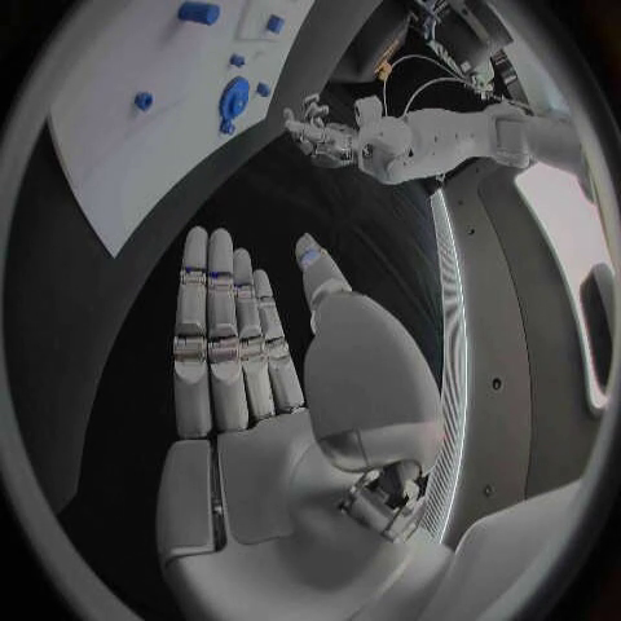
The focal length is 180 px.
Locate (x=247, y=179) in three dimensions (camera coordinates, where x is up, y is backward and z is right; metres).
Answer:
(0.469, -0.670, -0.258)

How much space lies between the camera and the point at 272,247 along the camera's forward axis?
2.129 ft

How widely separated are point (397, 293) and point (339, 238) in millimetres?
469

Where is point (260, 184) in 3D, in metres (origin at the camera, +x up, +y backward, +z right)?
(0.457, -0.698, -0.204)

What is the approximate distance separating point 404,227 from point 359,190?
52.9cm

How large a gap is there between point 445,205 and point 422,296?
181.7 cm

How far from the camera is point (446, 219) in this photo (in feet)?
5.831

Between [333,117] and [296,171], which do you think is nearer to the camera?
[296,171]

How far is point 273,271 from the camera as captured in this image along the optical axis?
2.062 ft

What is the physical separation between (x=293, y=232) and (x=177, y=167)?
22.39 inches

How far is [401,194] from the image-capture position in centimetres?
152.0

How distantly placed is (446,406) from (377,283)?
89.8cm

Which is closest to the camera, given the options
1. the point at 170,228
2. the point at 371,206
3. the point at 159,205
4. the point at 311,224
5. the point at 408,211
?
the point at 159,205

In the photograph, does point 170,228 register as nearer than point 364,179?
Yes

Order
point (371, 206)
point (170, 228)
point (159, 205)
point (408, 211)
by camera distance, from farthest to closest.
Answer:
point (408, 211)
point (371, 206)
point (170, 228)
point (159, 205)

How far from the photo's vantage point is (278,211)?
2.327ft

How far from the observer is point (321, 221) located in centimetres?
82.2

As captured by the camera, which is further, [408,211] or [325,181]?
[408,211]

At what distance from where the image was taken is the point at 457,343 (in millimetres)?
1091

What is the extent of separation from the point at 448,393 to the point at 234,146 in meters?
1.557

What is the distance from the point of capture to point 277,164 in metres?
0.782

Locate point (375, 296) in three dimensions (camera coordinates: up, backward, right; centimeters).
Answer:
(5.6, -87.3, 37.0)

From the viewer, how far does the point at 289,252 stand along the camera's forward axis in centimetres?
67.9
